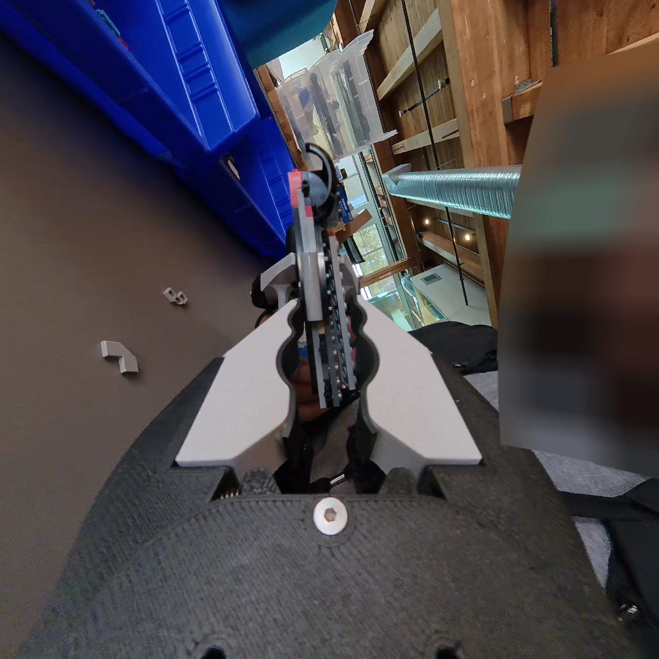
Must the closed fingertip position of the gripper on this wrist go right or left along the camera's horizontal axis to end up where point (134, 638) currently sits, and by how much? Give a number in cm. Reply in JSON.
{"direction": "left", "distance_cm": 2.7}

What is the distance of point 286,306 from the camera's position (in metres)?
0.123

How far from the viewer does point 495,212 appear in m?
2.757

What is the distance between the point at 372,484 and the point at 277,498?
218 millimetres

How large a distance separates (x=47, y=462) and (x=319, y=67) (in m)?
1.766

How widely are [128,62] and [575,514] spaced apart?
1.411 ft

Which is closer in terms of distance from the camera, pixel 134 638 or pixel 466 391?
pixel 134 638

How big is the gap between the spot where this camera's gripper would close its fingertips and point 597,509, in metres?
0.253

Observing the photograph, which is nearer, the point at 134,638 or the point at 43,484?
the point at 134,638

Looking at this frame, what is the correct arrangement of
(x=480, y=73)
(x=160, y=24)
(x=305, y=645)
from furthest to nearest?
(x=480, y=73) → (x=160, y=24) → (x=305, y=645)

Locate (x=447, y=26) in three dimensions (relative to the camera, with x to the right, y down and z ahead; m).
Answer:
(1.211, -3.105, 2.831)

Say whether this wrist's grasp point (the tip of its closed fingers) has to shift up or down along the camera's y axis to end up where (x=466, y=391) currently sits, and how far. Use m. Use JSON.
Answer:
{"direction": "down", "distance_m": 0.034}

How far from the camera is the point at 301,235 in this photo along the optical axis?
13.1 cm

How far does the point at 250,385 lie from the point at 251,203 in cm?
29.0

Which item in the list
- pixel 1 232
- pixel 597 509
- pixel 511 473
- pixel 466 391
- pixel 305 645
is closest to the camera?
pixel 305 645

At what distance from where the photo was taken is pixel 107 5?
0.272 m

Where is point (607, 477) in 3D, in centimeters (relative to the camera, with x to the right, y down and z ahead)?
(21.6, 11.5, 21.5)

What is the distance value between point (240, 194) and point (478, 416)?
1.024ft

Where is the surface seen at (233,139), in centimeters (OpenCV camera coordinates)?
(-8.5, -16.8, 24.4)

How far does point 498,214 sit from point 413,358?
331.5 cm

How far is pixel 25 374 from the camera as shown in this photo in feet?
0.341

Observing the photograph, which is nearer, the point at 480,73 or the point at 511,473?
the point at 511,473

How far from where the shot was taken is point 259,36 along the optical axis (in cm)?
41.4

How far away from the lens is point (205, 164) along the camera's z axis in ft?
0.821

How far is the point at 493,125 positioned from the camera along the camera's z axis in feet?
10.280

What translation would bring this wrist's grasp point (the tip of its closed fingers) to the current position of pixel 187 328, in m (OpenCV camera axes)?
(-0.106, 0.015, 0.054)

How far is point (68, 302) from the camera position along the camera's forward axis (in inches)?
5.09
